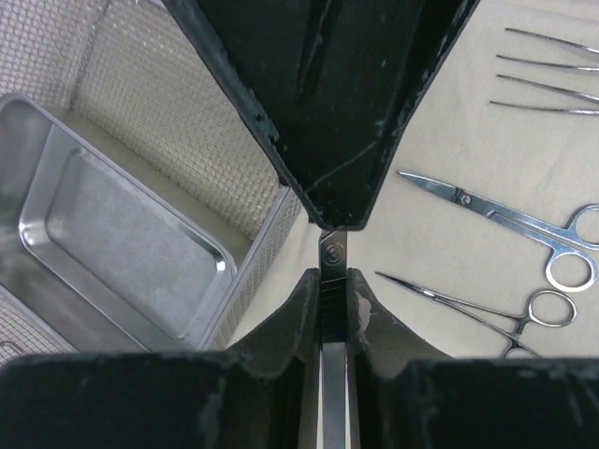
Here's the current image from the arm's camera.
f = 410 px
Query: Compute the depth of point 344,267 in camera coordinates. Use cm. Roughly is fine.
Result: approx. 13 centimetres
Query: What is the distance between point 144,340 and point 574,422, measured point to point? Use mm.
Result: approx. 372 millimetres
